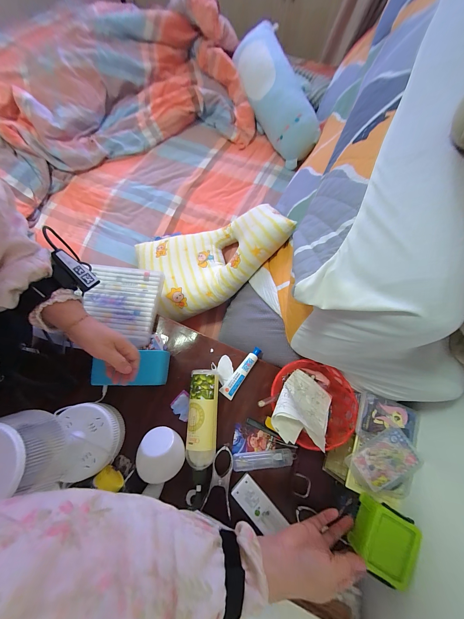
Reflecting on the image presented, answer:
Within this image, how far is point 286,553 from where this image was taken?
29.4 cm

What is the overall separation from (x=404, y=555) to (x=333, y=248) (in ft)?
1.42

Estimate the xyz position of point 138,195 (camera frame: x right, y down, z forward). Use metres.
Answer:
(-0.398, -0.484, 0.974)

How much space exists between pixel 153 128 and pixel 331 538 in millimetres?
1486

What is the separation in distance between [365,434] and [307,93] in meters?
1.40

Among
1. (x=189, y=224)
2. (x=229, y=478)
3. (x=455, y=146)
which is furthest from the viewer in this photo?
(x=189, y=224)

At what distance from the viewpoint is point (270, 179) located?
103.3cm

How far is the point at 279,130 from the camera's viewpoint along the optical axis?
110.8cm

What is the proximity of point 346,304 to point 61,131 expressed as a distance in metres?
1.35

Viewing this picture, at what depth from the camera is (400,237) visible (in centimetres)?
25.7

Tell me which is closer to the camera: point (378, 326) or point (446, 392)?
point (378, 326)

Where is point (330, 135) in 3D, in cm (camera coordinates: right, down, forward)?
(36.2, -63.9, 84.3)

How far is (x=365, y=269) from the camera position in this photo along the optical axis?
26.3cm

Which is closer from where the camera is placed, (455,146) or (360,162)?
(455,146)

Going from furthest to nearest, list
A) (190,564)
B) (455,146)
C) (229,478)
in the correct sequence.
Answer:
(229,478), (455,146), (190,564)

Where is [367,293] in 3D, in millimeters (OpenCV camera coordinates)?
(148, -18, 249)

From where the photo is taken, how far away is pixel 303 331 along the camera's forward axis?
15.14 inches

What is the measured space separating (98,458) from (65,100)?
1.44m

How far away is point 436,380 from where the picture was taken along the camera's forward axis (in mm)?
304

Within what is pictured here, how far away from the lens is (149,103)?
1.12m

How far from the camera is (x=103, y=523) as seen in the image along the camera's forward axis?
237 mm

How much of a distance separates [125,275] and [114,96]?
45.03 inches

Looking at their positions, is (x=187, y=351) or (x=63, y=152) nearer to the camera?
(x=187, y=351)
